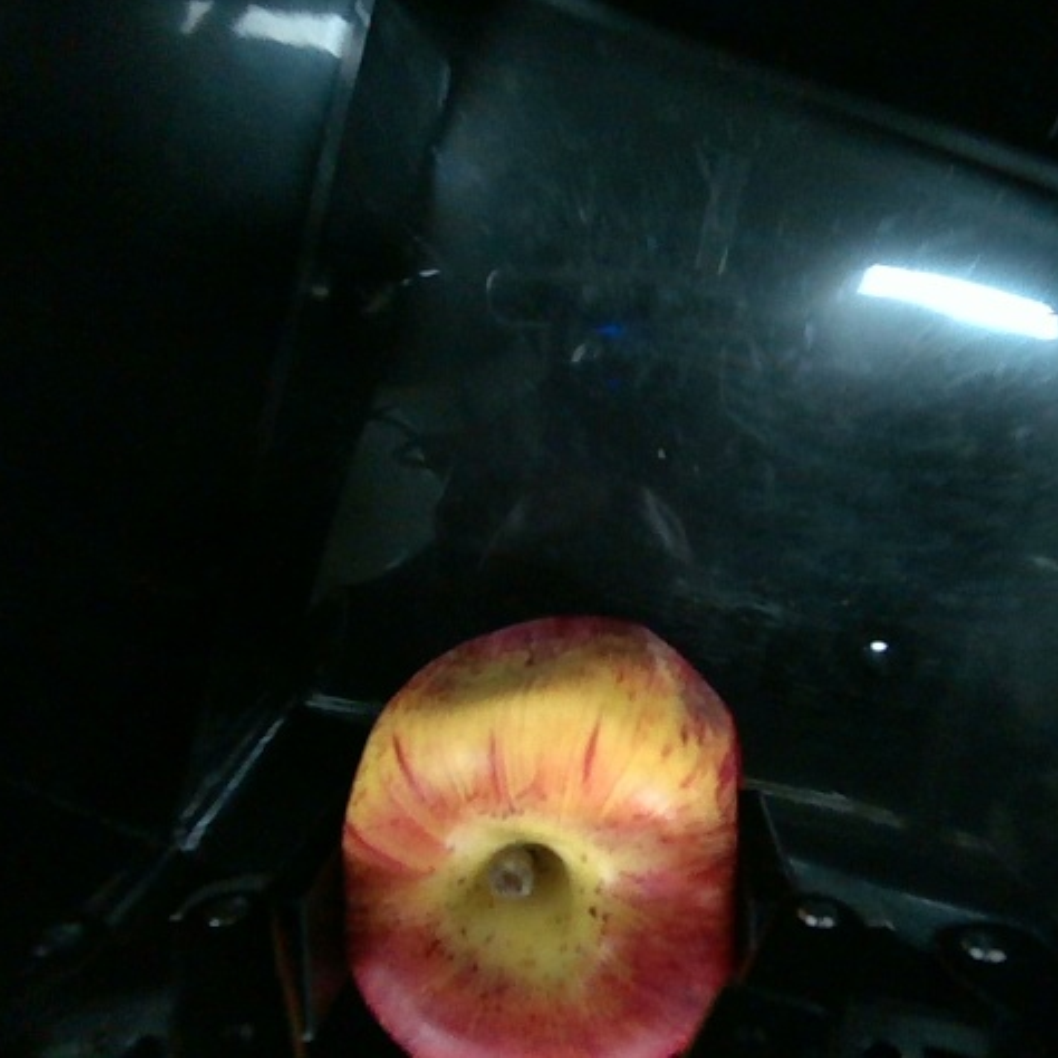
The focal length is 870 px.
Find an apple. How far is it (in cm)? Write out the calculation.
Location: (539, 833)
Edge pixels: (344, 838), (735, 838)
Span in the image = 735 - 344 = 391 px
Physical span: about 5.7 cm
Depth = focal length * physical span / span in the image = 870 * 5.7 / 391 = 12.7 cm
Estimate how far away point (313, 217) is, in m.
0.15
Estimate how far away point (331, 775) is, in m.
0.19
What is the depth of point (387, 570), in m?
0.20
